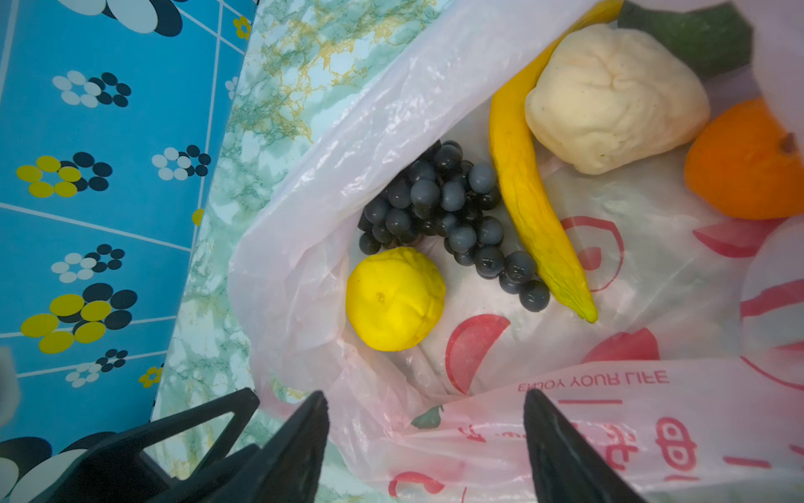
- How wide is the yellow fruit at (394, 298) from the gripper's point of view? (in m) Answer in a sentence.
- Edge to edge, the yellow fruit at (394, 298) spans 0.065 m.
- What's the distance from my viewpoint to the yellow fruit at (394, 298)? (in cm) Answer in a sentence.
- The z-distance from the camera to the yellow fruit at (394, 298) is 16.9 cm.
